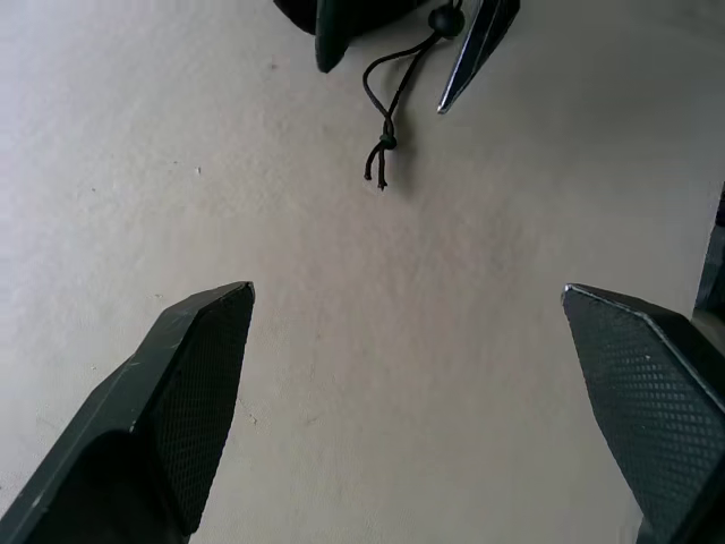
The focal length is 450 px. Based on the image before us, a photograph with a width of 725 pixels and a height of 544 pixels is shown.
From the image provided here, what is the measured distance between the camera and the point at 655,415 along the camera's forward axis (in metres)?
0.069

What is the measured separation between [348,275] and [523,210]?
0.073m

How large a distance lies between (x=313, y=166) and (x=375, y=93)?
46 millimetres

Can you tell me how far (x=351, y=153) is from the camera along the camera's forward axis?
180mm

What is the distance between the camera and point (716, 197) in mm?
176

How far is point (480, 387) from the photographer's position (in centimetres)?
14.6

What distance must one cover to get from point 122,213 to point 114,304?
0.118 feet

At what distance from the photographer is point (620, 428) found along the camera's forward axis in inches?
3.10

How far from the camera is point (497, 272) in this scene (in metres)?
0.163

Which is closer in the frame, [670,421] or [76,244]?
[670,421]

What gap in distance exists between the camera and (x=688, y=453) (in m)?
0.062

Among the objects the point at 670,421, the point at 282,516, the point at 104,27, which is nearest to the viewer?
the point at 670,421

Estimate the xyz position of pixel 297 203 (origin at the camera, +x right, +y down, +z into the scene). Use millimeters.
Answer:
(-24, -27, 170)

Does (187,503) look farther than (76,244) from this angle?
No

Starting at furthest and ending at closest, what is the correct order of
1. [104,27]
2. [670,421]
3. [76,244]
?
[104,27]
[76,244]
[670,421]

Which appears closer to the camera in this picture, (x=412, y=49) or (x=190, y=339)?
(x=190, y=339)

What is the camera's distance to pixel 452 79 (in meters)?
0.165

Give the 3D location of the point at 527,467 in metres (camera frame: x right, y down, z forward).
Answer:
(0.051, 0.059, 0.136)

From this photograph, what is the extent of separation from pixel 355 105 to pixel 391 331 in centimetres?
9.9

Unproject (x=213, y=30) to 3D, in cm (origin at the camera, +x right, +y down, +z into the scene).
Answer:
(-6.8, -11.2, 20.3)

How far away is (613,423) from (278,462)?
0.305 ft

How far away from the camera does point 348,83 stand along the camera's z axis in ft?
0.637
